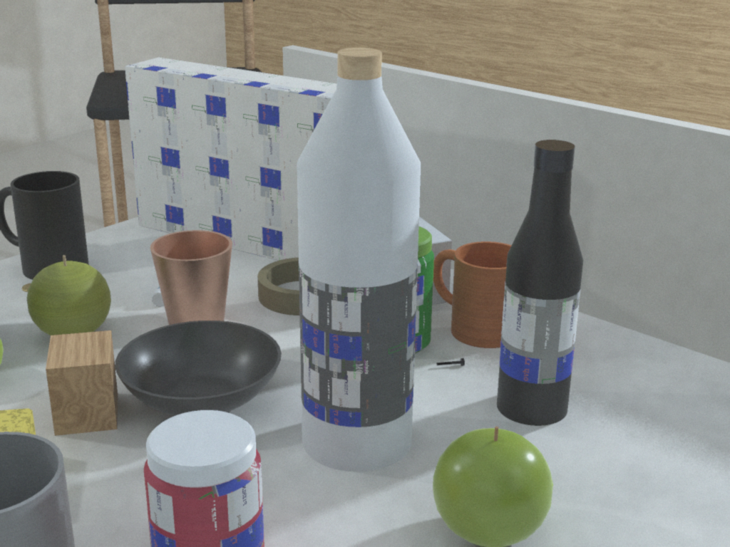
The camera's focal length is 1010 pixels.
the bottle at 358,274 depth from viewpoint: 70.6 cm
additional distance the spot at 211,286 beyond the jar at 204,482: 36.3 cm
camera proximity the spot at 187,430 vs the bowl at 198,365: the spot at 187,430
